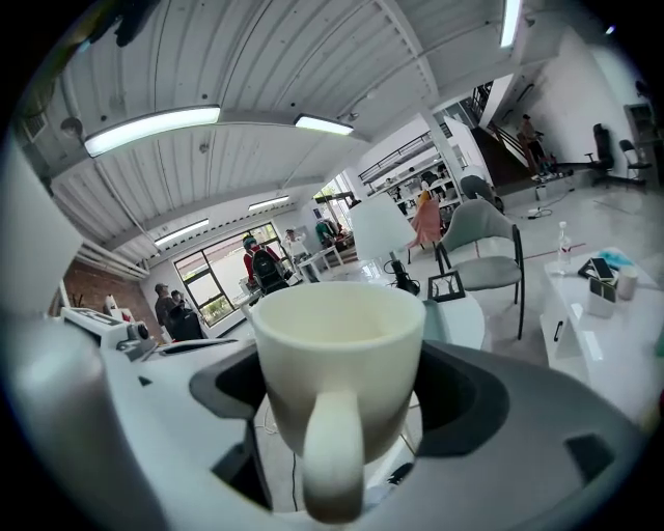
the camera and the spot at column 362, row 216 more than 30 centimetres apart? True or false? true
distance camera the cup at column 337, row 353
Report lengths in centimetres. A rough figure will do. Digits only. 6
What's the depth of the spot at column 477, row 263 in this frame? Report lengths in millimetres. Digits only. 784
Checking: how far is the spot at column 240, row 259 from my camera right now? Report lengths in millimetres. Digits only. 4507
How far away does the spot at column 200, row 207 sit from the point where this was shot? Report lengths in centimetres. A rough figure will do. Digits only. 241
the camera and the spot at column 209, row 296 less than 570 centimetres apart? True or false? true
